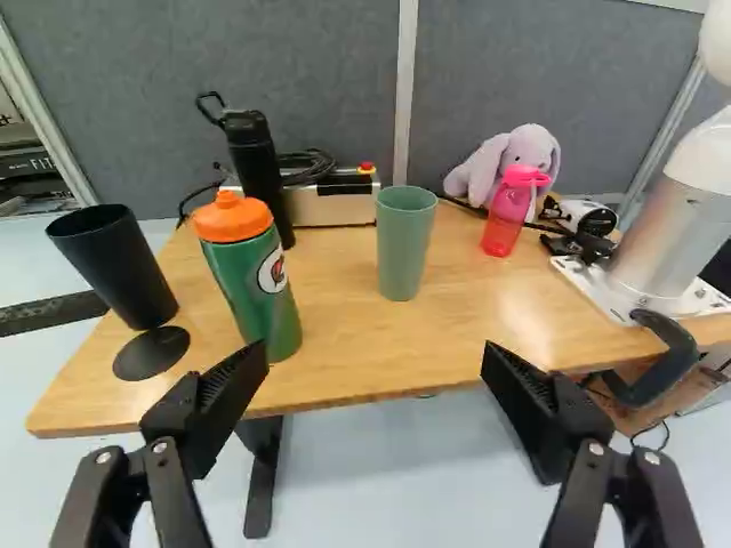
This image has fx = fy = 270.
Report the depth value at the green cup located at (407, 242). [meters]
0.388

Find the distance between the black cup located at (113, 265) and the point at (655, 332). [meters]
0.760

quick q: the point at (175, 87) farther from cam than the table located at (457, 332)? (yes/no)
yes

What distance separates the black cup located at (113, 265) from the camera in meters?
0.336

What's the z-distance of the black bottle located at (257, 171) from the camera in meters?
0.481

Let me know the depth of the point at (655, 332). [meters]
0.399

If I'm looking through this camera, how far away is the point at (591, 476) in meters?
0.091

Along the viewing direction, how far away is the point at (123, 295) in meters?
0.363

